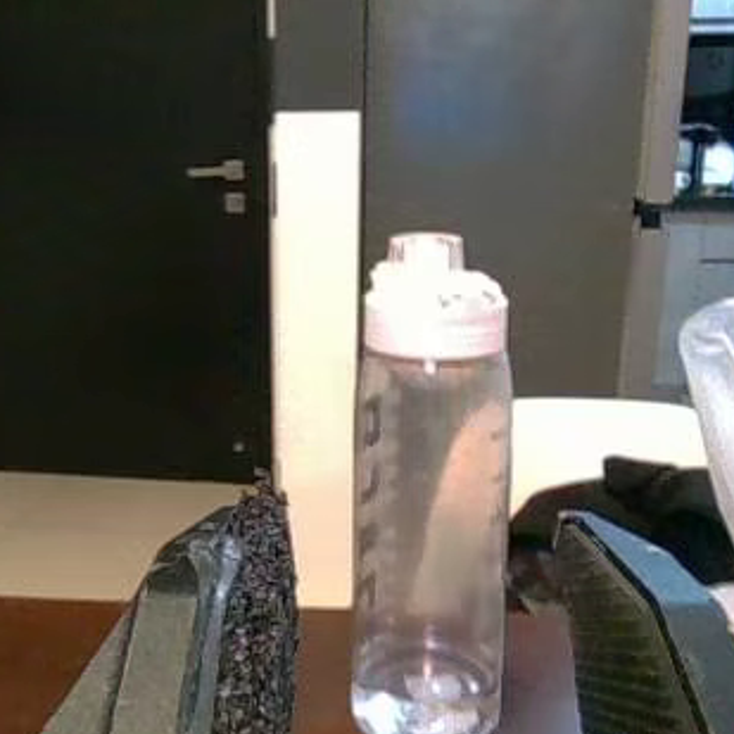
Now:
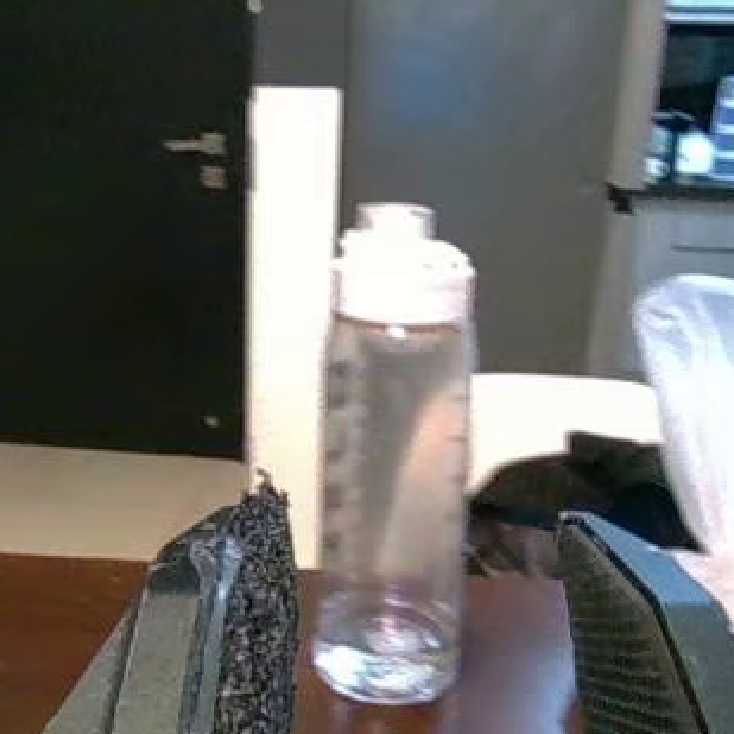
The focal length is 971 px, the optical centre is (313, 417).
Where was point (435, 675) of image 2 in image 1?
[478, 723]
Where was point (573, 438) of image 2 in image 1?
[610, 463]
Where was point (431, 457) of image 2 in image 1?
[467, 493]
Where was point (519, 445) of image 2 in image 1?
[554, 471]
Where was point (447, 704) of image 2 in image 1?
out of view
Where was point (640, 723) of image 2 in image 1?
on the gripper
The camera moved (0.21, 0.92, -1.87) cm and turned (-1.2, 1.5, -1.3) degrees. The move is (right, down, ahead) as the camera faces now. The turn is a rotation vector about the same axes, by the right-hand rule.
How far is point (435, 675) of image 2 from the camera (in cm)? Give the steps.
Match in image 1: (478, 723)
Lens distortion: small
With the camera's turn undone = (478, 723) rotated by (1.2, -1.5, 1.3) degrees = (444, 703)
Disparity in y = 703 - 675 = 28 px
Pixels from centre = 703 - 417 = 286 px
Depth = (focal length * move down - pixels from centre * move ahead) / disparity = (971 * 0.92 - 286 * (-1.87)) / 28 = (893.32 - (-534.82)) / 28 = 1428.14 / 28 = 51.0 cm
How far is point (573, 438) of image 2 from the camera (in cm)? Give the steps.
Match in image 1: (610, 463)
Lens distortion: small
With the camera's turn undone = (610, 463) rotated by (1.2, -1.5, 1.3) degrees = (581, 449)
Disparity in y = 449 - 438 = 11 px
Pixels from centre = 449 - 417 = 32 px
Depth = (focal length * move down - pixels from centre * move ahead) / disparity = (971 * 0.92 - 32 * (-1.87)) / 11 = (893.32 - (-59.84)) / 11 = 953.16 / 11 = 86.7 cm
